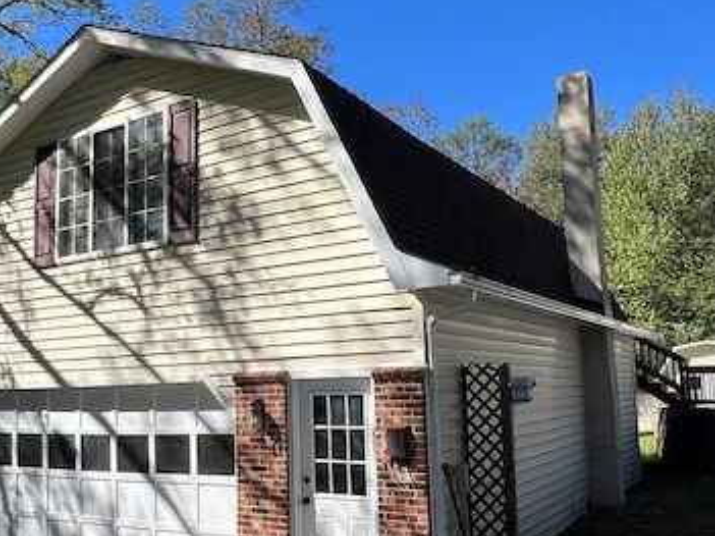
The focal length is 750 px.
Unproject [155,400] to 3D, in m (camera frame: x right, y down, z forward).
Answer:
(-2.31, 1.52, 8.28)

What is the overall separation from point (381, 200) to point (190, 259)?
2373 millimetres

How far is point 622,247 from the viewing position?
27141 mm

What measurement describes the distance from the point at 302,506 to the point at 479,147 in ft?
110

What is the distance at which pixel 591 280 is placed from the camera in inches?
466

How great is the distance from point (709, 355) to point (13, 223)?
2050cm

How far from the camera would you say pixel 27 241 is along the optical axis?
30.5ft

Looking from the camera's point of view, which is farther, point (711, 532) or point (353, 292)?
point (711, 532)

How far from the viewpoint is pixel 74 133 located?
29.6 ft

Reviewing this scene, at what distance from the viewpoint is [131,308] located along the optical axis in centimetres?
828

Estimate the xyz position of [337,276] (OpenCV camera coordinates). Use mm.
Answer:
(-205, 84, 7001)

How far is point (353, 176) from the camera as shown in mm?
6686

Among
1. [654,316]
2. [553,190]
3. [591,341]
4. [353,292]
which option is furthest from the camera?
[553,190]

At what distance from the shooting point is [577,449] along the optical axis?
11.0 meters

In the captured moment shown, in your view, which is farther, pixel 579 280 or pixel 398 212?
pixel 579 280

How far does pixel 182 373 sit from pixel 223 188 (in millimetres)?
2032

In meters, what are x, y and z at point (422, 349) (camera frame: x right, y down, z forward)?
(0.55, 0.72, 6.51)

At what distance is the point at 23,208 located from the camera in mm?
9384

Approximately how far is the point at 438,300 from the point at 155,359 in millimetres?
3341

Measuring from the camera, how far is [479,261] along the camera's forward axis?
26.7ft

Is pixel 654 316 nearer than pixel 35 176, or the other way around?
pixel 35 176

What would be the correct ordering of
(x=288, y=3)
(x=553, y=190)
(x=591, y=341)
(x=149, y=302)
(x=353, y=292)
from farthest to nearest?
(x=553, y=190) > (x=288, y=3) > (x=591, y=341) > (x=149, y=302) > (x=353, y=292)

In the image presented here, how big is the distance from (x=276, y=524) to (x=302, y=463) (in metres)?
0.63
